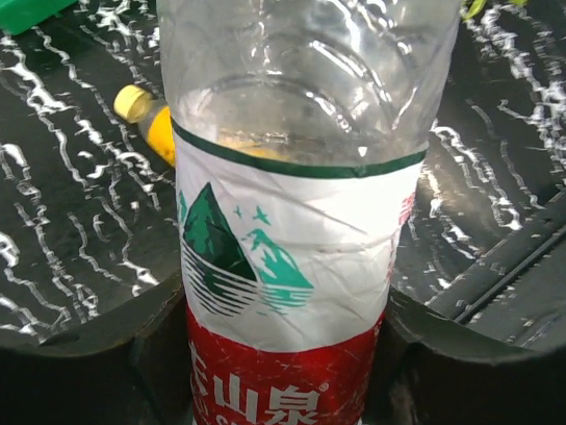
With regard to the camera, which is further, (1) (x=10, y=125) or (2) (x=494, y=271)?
(2) (x=494, y=271)

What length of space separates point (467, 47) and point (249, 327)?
0.478m

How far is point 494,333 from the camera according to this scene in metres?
0.435

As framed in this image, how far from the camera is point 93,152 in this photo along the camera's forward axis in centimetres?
39.2

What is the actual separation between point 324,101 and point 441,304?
41.8 centimetres

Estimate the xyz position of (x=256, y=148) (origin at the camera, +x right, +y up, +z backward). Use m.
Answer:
(-0.004, 0.010, -0.065)

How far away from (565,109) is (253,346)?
528mm

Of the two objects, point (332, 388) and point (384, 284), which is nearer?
point (332, 388)

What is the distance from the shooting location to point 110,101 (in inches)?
15.62

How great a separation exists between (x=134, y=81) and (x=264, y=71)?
1.253 ft

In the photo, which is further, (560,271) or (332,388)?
(560,271)

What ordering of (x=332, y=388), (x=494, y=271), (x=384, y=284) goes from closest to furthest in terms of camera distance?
1. (x=332, y=388)
2. (x=384, y=284)
3. (x=494, y=271)

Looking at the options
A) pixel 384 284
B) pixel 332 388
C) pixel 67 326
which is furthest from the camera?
pixel 67 326

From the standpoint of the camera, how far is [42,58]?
390mm

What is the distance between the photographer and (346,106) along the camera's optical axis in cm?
6.5

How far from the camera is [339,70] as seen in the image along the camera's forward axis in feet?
0.210

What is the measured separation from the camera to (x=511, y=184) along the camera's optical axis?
449 millimetres

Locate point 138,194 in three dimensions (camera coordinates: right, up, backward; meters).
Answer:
(-0.141, 0.018, -0.395)

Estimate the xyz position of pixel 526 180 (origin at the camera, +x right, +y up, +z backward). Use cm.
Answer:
(27.4, 3.6, -45.2)

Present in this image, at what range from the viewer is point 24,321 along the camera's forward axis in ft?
1.232

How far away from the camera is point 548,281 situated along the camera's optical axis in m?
0.446

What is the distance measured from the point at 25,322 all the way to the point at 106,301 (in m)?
0.075
